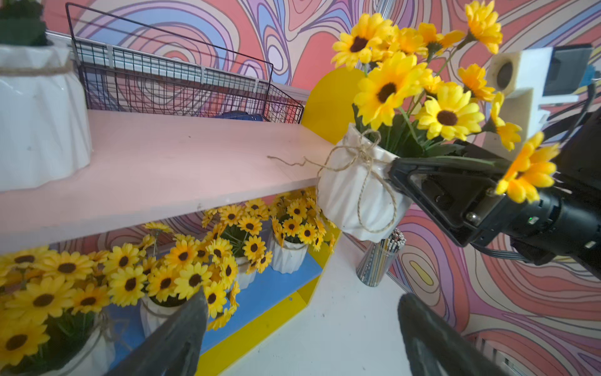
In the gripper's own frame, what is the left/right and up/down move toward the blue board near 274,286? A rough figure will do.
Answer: 6 cm to the left, then 28 cm down
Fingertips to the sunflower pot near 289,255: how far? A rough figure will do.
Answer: 35 cm
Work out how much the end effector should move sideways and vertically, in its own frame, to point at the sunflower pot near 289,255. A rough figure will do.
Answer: 3 cm to the left, then 23 cm down
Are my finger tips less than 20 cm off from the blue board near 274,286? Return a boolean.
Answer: False
